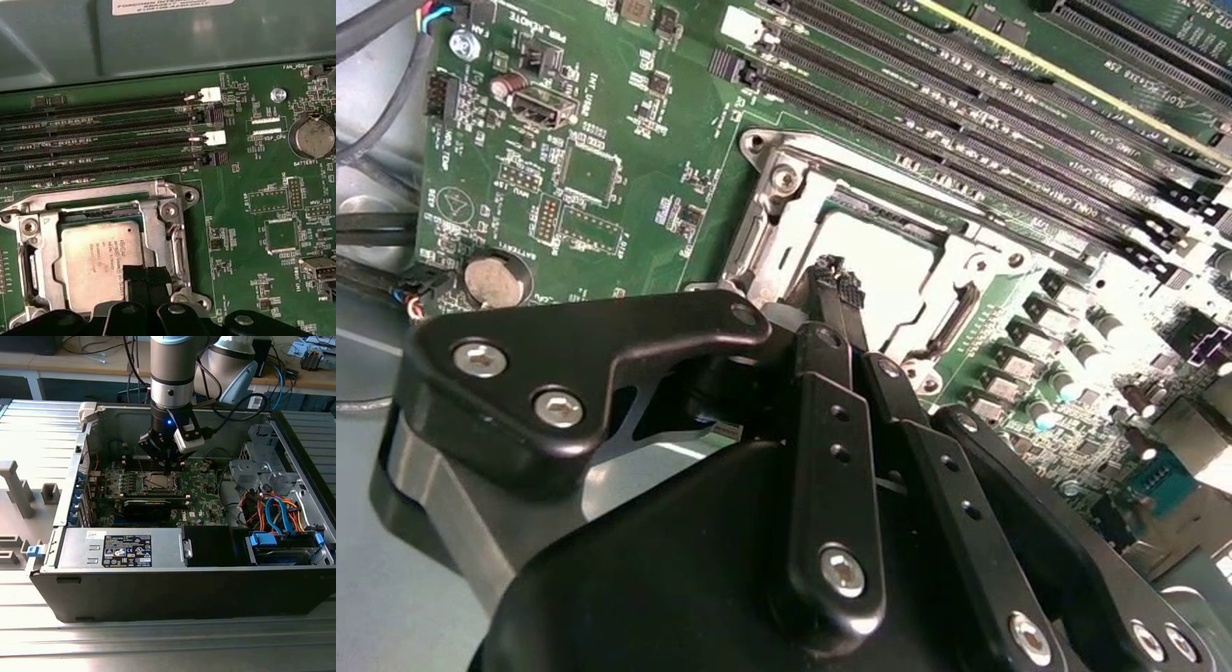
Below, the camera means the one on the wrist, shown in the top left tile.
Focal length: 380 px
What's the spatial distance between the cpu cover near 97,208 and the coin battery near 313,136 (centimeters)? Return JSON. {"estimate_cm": 11.5}
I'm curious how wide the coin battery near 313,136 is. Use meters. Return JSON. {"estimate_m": 0.023}
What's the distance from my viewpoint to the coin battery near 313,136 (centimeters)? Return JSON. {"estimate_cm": 19.1}
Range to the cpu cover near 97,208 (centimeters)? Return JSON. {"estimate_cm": 19.2}
